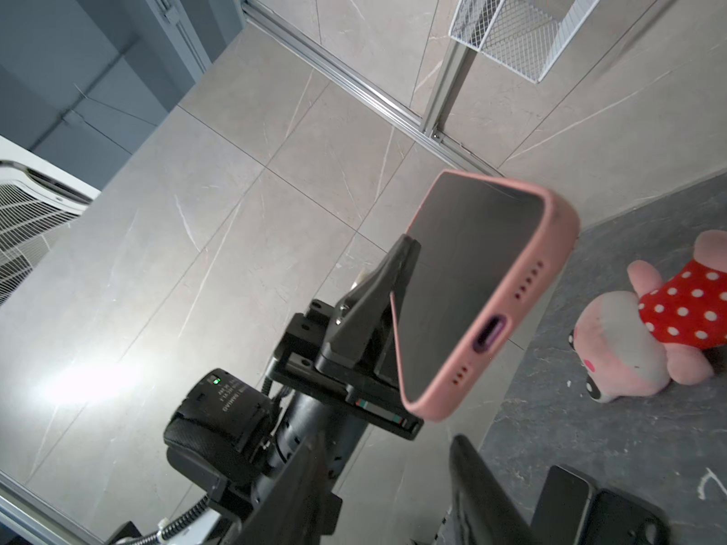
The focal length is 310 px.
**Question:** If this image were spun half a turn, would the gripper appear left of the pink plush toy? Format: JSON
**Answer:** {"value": "no"}

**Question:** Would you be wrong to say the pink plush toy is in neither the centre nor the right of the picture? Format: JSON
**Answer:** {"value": "yes"}

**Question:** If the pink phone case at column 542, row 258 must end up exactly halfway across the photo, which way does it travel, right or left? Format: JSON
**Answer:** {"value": "left"}

